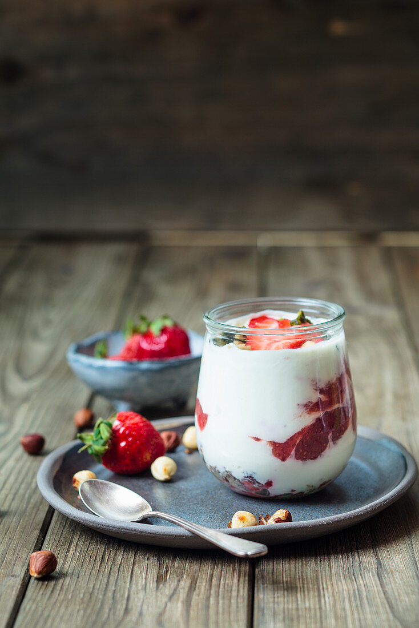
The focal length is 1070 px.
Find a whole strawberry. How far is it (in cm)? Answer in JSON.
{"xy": [124, 443], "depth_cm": 52.9}
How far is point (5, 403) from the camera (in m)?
0.683
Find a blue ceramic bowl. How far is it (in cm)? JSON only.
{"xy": [136, 374], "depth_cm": 62.5}
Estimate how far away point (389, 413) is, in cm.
64.9
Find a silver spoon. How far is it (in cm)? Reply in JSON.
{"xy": [141, 510], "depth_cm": 49.2}
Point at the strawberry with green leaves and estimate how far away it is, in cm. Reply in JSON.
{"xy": [153, 339], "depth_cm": 66.3}
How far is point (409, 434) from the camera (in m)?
0.614
